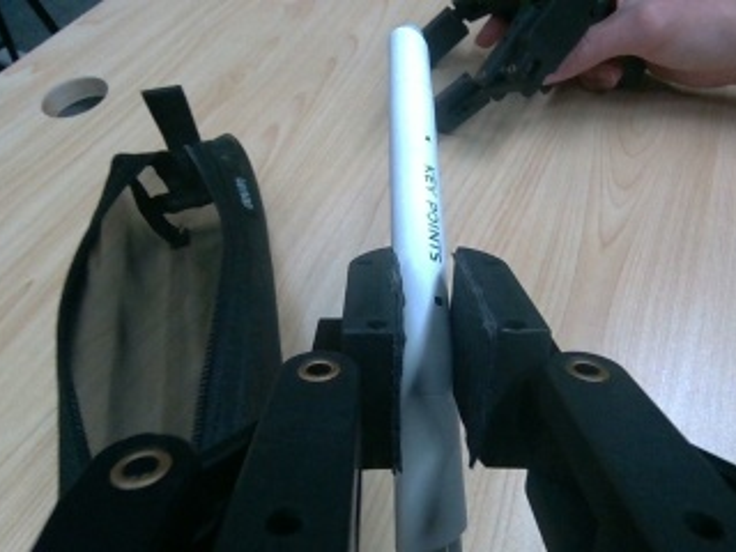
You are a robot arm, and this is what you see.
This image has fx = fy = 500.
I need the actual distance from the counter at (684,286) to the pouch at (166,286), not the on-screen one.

27.1 centimetres

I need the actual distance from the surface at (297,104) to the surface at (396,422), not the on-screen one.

31.5 centimetres

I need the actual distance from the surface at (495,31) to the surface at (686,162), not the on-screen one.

14.7 centimetres

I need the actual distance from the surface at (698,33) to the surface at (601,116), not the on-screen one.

6.7 centimetres

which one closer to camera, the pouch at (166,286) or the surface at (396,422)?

the surface at (396,422)

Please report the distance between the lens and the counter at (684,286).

24.9 centimetres

